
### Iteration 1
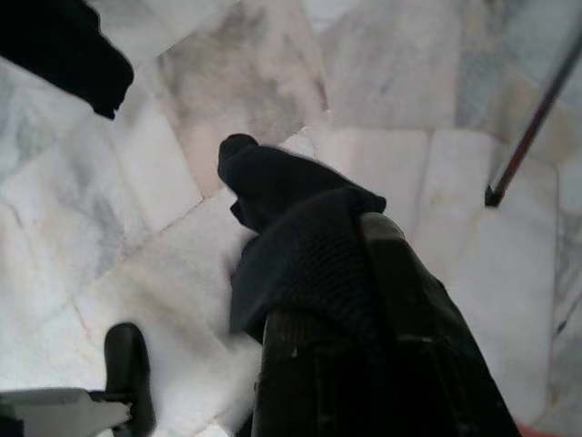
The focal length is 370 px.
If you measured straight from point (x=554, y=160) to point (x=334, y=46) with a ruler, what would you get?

~46.9 cm


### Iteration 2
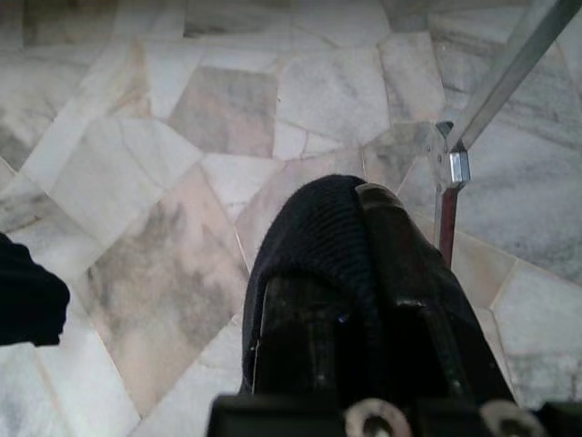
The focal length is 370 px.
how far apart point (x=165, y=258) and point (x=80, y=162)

~36.3 cm


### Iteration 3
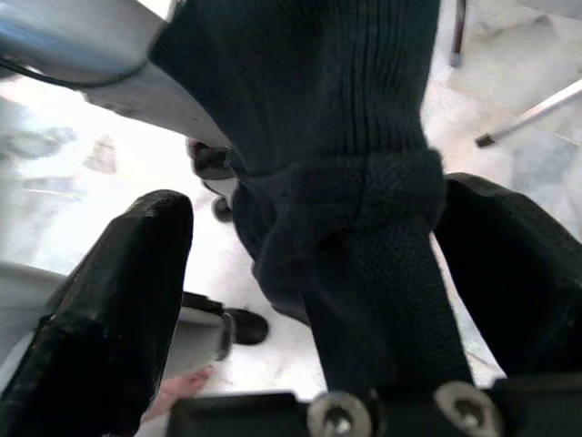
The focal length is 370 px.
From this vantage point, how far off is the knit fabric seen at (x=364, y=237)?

~6.2 cm

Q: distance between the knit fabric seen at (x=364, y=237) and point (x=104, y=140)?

~100.6 cm

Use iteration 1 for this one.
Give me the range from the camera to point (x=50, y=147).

~71.8 cm

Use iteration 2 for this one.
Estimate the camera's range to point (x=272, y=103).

~91.3 cm

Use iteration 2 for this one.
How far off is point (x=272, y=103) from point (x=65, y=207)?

~55.3 cm

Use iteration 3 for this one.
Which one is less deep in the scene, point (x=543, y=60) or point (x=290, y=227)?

point (x=290, y=227)

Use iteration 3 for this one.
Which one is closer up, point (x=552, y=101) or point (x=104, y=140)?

point (x=552, y=101)

